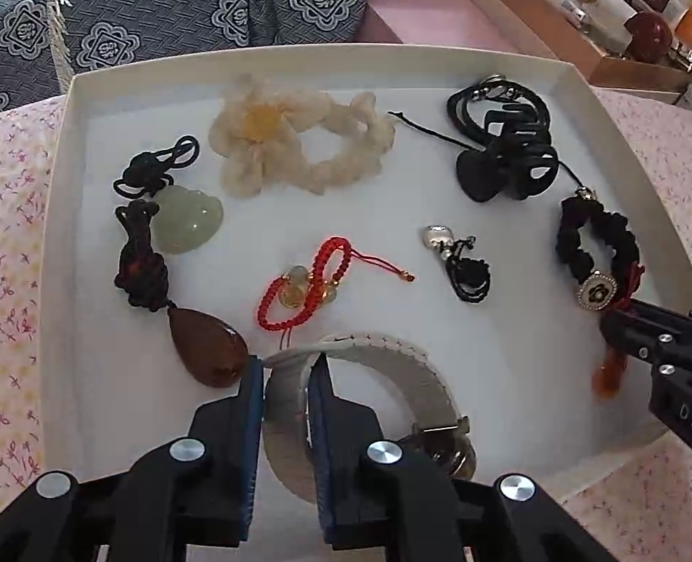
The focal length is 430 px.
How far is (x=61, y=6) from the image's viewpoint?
334 millimetres

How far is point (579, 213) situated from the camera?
0.713 feet

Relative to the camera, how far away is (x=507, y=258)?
211 mm

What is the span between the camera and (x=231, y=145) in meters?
0.20

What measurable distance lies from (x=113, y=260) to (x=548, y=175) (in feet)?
0.70

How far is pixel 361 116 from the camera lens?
207 millimetres

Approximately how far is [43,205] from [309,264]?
139 millimetres

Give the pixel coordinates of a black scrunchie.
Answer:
[596, 250]

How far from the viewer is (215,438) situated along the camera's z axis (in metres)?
0.08

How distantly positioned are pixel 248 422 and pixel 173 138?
6.67 inches

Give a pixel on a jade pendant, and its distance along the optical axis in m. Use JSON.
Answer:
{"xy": [187, 225], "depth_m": 0.179}

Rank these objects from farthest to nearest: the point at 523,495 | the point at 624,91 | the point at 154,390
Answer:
the point at 624,91
the point at 154,390
the point at 523,495

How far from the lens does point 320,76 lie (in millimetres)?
224

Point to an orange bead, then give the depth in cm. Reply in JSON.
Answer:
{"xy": [606, 380], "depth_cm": 19.4}

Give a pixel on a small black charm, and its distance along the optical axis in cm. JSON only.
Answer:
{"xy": [462, 269], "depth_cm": 19.4}

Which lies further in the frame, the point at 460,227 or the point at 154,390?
the point at 460,227

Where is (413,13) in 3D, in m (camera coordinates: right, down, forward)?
(0.095, -0.326, 0.460)

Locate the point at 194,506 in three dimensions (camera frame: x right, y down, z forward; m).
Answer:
(-0.025, 0.040, 0.066)

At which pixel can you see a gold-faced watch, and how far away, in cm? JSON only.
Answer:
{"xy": [396, 369], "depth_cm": 14.5}

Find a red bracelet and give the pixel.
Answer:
(305,288)

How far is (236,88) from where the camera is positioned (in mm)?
208

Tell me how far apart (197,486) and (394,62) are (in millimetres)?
237

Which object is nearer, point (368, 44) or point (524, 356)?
point (524, 356)
